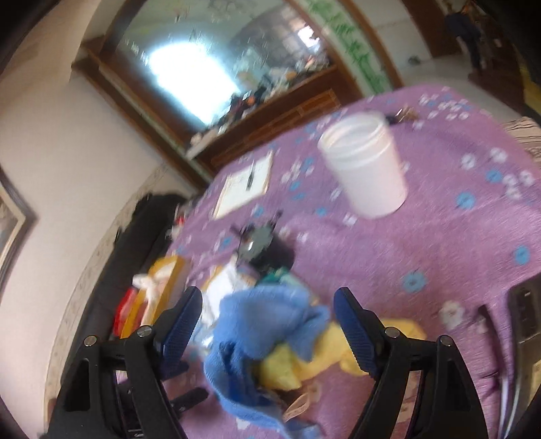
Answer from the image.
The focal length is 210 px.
Which one's nearer, the point at (339, 172) or the point at (158, 207)?
point at (339, 172)
Distance of the point at (331, 304) from the lens? In m, please. Digits only.
0.204
Please report the distance between the lens and the point at (138, 285). In m, please. Digits only.
0.488
what depth is the point at (306, 260) at
In m, please. Digits only.
0.267
